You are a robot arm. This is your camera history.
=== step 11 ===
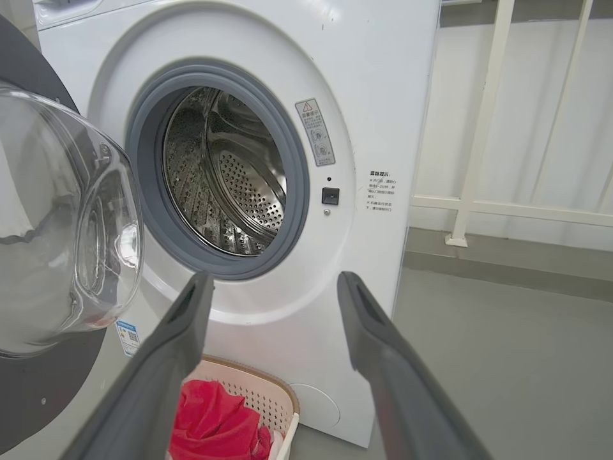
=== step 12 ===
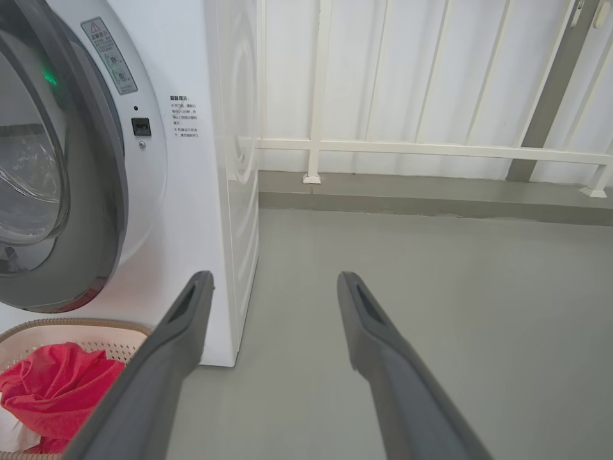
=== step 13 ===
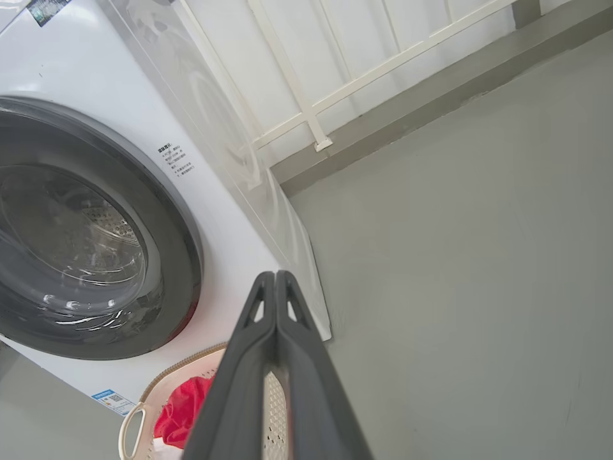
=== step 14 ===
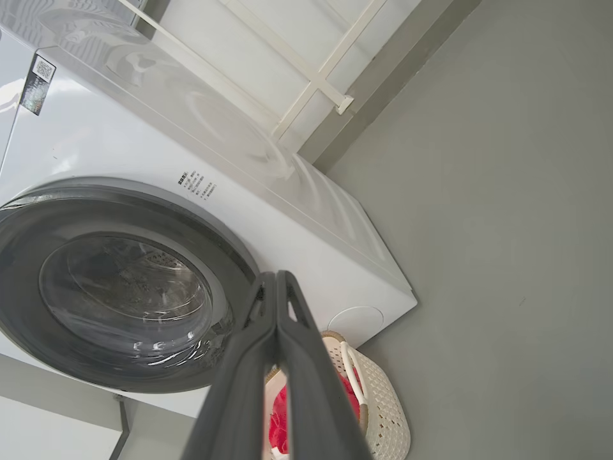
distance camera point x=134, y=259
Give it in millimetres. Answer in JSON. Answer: {"answer_mm": 516}
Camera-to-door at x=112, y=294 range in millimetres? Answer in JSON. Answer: {"answer_mm": 563}
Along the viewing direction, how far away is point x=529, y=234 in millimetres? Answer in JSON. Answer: {"answer_mm": 561}
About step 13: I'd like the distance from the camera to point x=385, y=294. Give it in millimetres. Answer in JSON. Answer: {"answer_mm": 717}
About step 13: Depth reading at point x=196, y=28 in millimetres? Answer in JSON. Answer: {"answer_mm": 1195}
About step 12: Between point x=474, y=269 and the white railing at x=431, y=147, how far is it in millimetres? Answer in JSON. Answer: {"answer_mm": 578}
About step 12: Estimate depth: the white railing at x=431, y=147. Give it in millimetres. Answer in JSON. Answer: {"answer_mm": 1377}
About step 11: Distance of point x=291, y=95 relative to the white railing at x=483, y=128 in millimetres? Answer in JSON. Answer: {"answer_mm": 969}
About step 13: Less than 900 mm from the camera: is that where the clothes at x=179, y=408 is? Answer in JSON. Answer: {"answer": true}
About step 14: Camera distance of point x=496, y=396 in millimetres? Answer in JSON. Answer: {"answer_mm": 462}
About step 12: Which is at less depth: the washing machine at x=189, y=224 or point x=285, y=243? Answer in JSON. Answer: {"answer": "washing machine at x=189, y=224"}
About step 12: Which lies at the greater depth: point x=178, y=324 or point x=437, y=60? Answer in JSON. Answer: {"answer": "point x=437, y=60"}
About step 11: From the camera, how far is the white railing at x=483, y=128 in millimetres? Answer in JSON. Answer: {"answer_mm": 1145}
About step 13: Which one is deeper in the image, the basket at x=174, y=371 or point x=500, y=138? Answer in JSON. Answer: {"answer": "point x=500, y=138"}
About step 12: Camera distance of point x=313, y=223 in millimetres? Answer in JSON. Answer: {"answer_mm": 1223}
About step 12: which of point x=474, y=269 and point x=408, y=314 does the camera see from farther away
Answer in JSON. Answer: {"answer": "point x=474, y=269"}
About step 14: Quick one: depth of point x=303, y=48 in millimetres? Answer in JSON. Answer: {"answer_mm": 1320}
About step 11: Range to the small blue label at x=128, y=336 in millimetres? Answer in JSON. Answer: {"answer_mm": 681}
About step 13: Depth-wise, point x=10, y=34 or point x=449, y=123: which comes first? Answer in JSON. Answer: {"answer": "point x=10, y=34"}
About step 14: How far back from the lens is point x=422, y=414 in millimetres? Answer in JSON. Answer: {"answer_mm": 524}
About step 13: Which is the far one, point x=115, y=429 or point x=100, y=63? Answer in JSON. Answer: {"answer": "point x=115, y=429"}
